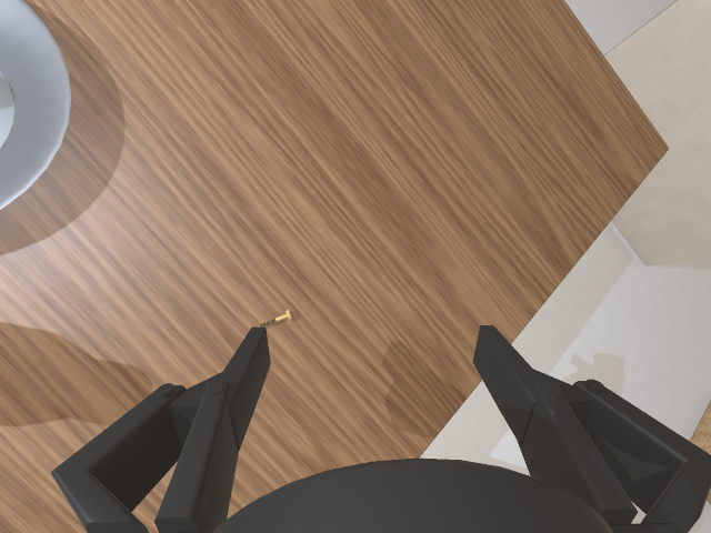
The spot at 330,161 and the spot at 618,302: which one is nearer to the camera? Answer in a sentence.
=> Of the spot at 330,161 and the spot at 618,302, the lower depth value goes to the spot at 330,161.
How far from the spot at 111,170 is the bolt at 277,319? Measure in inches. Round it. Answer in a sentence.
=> The 3D distance between the bolt at 277,319 and the spot at 111,170 comes to 6 inches.
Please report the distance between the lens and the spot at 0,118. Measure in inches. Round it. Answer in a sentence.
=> From where the picture was taken, the spot at 0,118 is about 7 inches away.
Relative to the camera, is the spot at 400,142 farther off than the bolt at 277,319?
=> yes
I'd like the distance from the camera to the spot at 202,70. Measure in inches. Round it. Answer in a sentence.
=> Seen from the camera, the spot at 202,70 lies at a depth of 9 inches.
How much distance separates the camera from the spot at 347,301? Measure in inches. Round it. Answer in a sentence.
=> By my estimate, the spot at 347,301 is 9 inches from the camera.
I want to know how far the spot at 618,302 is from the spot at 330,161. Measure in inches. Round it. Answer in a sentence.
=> Measured in 3D, the distance from the spot at 618,302 to the spot at 330,161 is 57 inches.
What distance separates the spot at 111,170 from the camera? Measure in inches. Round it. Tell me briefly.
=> The depth at the spot at 111,170 is 8 inches.
